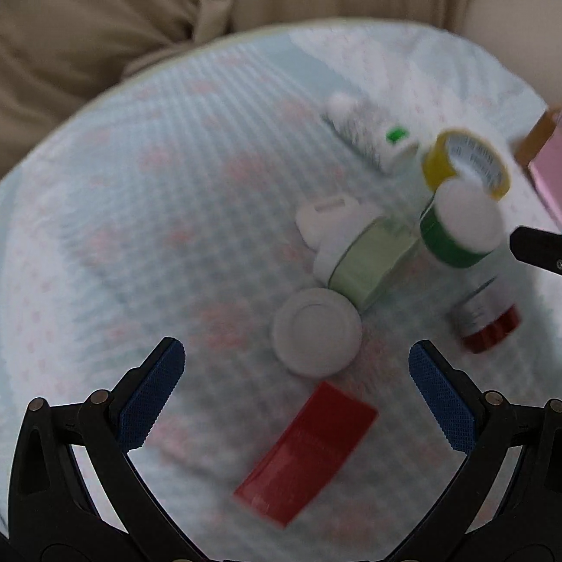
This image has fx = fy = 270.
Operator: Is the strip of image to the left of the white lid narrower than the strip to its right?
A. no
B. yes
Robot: A
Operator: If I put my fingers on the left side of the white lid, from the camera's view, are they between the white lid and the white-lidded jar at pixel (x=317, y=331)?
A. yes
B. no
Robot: A
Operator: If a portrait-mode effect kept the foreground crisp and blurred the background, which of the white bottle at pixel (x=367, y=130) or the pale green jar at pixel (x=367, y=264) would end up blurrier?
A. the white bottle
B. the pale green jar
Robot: A
